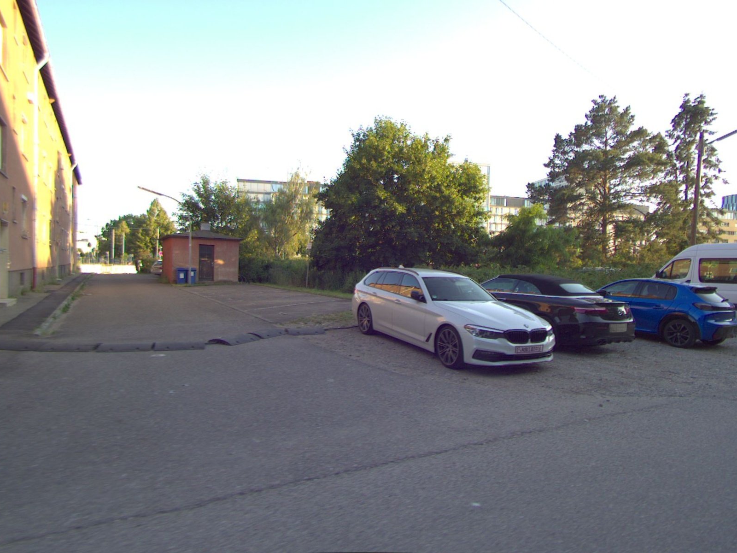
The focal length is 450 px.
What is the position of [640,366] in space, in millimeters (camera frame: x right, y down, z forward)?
(4641, 1475, 7765)

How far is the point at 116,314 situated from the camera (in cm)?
1178

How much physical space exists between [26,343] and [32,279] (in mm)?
13456

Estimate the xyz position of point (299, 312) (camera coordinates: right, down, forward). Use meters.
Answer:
(-1.81, 0.90, 11.79)

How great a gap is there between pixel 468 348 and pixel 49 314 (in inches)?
398

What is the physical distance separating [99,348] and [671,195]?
154 feet

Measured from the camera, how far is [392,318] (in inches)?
345

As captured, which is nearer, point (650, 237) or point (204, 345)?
point (204, 345)

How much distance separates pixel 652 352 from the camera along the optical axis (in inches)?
354

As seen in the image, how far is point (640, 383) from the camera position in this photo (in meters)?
6.73

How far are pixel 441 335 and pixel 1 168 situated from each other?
1380 centimetres

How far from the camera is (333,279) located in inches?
1062

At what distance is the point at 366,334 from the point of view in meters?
9.54

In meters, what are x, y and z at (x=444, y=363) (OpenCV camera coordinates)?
(1.20, 1.33, 7.21)

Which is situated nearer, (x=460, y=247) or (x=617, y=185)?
(x=460, y=247)

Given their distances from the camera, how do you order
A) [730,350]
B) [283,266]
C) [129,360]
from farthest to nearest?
[283,266] > [730,350] > [129,360]

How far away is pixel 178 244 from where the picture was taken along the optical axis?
28.6 m

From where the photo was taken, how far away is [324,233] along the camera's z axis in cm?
2972

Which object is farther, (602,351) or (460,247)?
(460,247)

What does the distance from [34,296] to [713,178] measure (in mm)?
54451

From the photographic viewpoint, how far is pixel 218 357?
6.94m

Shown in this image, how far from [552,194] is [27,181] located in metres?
37.0

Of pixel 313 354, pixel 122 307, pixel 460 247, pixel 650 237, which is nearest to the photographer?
pixel 313 354
